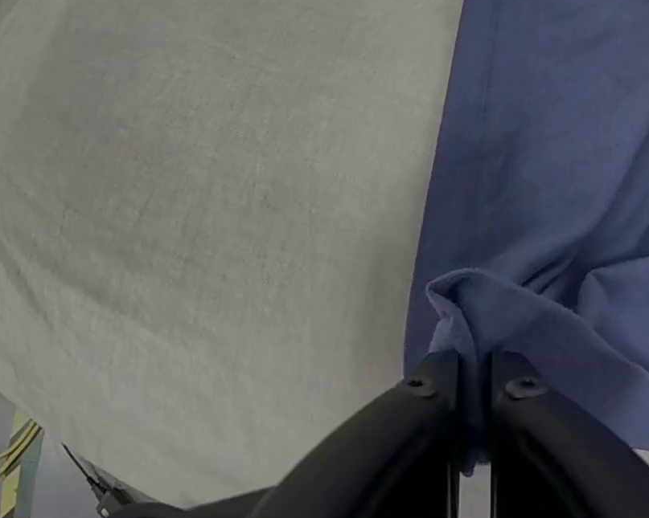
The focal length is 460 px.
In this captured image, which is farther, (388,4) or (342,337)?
(388,4)

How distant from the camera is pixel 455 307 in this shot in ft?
0.419

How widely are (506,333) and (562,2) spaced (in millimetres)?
199

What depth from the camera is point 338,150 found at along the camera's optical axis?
0.201 meters

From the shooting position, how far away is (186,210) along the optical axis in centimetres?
21.0

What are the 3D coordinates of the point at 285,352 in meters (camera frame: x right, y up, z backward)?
(-0.016, -0.037, -0.182)

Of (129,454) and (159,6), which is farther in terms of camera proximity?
(159,6)

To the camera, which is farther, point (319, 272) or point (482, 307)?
point (319, 272)

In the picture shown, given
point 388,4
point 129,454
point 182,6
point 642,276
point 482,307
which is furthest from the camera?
point 182,6

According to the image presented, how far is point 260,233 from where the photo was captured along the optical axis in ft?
0.650

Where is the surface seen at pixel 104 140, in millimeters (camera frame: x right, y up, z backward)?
(-124, 56, -234)

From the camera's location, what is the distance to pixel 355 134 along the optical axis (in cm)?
20.2

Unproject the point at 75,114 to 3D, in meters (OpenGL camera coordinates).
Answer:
(-0.155, 0.074, -0.246)

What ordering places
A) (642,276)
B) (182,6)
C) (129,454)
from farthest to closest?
(182,6), (129,454), (642,276)

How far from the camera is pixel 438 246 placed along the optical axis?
0.578 ft

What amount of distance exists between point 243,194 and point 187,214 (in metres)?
0.028

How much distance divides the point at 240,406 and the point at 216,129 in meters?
0.127

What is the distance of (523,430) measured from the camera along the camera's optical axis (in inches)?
3.00

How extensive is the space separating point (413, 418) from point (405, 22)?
0.204 metres

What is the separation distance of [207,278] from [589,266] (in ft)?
0.521

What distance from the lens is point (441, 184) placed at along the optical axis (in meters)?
0.185

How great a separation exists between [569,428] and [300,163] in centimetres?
16.1

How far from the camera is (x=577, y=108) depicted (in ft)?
0.593
